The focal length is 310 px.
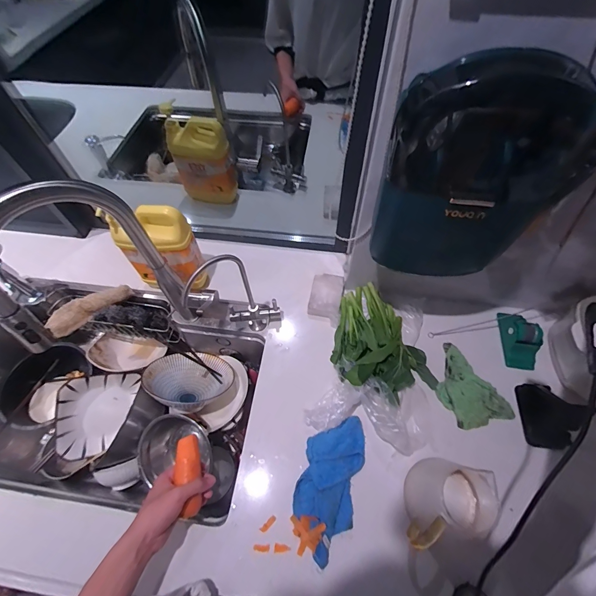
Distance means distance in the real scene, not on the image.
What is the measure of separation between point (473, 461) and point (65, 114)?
1.60 metres

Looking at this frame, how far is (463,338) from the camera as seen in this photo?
0.68 m

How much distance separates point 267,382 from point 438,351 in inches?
14.45

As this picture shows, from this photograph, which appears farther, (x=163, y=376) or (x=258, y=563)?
(x=163, y=376)

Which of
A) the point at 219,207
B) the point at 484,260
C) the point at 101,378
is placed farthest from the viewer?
the point at 219,207

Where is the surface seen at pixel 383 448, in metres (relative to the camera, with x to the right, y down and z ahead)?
(0.155, 0.275, 0.573)

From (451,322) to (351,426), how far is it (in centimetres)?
33.2

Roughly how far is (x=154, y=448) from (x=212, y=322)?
287 millimetres

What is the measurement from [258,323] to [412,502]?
17.44 inches

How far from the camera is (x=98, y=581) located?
0.39m

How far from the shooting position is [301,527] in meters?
0.51

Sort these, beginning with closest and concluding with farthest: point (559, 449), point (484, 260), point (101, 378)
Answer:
point (484, 260), point (559, 449), point (101, 378)

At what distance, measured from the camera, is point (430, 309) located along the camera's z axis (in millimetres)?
716

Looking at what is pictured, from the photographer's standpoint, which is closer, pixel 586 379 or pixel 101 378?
pixel 586 379

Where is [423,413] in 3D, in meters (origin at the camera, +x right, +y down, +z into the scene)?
(0.243, 0.224, 0.609)

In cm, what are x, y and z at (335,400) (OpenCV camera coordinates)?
(6.8, 18.5, 57.1)

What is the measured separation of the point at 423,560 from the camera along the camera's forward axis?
49.5 cm

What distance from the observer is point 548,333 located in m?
0.69

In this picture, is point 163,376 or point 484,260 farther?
point 163,376

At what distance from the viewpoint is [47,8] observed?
175.5 centimetres

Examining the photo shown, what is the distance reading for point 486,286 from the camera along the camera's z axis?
0.67m

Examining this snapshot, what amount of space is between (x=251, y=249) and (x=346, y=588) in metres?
0.68

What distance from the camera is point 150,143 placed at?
115.6cm
